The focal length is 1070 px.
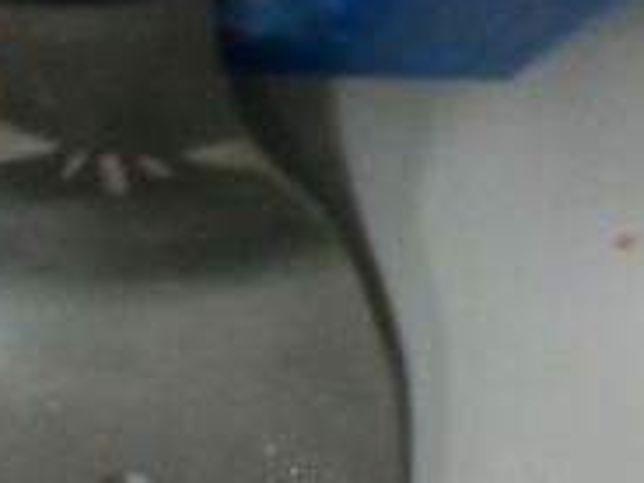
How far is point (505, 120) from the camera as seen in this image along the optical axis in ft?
0.26

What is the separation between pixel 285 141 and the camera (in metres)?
0.08

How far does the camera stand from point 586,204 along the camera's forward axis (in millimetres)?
82

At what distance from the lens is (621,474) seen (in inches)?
3.51

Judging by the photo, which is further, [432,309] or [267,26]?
[432,309]

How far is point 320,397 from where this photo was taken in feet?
0.27

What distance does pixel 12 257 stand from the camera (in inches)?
2.89

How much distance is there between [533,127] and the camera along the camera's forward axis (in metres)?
0.08

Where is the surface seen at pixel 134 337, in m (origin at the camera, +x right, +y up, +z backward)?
(-0.013, -0.007, -0.077)

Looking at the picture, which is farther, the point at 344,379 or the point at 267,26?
the point at 344,379

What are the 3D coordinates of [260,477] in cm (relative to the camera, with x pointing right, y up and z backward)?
(-0.5, -1.8, -8.3)

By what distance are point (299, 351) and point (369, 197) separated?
0.01 m

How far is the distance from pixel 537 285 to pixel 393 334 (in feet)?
0.04

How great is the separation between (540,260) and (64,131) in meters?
0.04

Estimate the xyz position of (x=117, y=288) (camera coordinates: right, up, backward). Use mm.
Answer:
(-14, -3, -75)

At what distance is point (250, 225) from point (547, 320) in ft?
0.09

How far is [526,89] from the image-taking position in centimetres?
7.9

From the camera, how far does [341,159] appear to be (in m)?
0.08

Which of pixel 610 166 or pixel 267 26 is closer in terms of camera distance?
pixel 267 26
